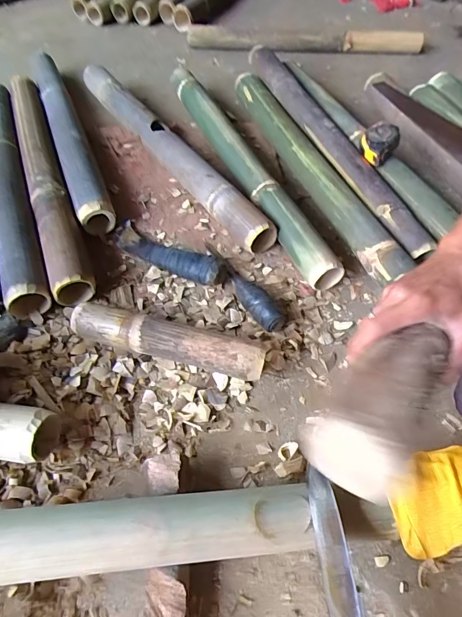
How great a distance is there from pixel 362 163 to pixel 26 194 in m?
0.57

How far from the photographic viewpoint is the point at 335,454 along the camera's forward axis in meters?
0.27

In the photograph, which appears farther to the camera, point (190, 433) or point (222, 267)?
point (222, 267)

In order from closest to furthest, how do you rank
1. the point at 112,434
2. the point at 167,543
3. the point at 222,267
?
the point at 167,543
the point at 112,434
the point at 222,267

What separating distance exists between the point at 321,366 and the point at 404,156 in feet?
1.67

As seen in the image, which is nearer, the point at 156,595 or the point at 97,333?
the point at 156,595

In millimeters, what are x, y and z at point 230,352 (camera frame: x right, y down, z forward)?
(-1, 53, 464)

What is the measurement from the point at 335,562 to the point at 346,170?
0.57 meters

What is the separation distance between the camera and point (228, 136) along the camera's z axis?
698 mm

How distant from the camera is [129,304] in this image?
56.2 centimetres

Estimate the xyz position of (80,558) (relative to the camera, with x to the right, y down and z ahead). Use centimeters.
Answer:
(-12.5, 20.8, 32.0)

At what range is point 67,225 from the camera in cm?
56.8

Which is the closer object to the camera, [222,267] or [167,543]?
[167,543]

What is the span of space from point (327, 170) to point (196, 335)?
383 mm

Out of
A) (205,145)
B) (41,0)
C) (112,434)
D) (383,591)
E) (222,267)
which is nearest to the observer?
(383,591)

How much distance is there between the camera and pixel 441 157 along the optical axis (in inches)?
27.33

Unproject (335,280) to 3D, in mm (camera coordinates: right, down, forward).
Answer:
(156, -41, 573)

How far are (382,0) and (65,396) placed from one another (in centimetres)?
138.0

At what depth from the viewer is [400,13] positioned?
110.2 cm

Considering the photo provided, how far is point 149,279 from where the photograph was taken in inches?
23.05

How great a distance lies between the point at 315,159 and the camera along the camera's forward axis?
67.5 centimetres

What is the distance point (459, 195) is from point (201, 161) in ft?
1.49

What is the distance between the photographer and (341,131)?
2.333ft
